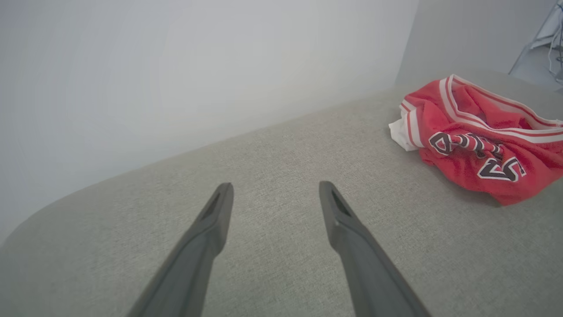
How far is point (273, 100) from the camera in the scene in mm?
555

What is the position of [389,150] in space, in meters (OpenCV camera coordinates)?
(0.170, -0.003, 0.335)

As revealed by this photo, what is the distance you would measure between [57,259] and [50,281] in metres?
0.029

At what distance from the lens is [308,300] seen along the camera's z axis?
19.5 centimetres

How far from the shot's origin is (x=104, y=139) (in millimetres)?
437

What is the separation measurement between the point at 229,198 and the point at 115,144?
48.6 centimetres

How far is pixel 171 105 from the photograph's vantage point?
45.6cm

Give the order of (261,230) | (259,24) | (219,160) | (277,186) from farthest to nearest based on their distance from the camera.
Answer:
(259,24)
(219,160)
(277,186)
(261,230)

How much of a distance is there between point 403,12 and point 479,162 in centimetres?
52.4

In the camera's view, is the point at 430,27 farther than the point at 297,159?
Yes

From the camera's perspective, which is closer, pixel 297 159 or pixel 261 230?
pixel 261 230

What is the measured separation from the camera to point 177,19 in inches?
14.94

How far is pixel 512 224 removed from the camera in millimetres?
233

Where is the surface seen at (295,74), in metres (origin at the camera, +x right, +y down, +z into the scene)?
(0.037, -0.195, 0.541)

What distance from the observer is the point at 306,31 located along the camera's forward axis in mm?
492

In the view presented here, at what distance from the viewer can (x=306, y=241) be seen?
23.4 cm

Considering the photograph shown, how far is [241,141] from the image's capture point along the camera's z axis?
1.284 ft

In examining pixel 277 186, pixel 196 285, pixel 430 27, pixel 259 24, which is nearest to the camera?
pixel 196 285

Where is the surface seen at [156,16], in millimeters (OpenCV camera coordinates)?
(-216, -236, 365)

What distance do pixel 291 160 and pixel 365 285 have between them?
10.91 inches

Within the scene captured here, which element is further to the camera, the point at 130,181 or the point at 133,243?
the point at 130,181

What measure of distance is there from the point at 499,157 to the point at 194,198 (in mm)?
382

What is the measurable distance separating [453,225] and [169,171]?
397 mm
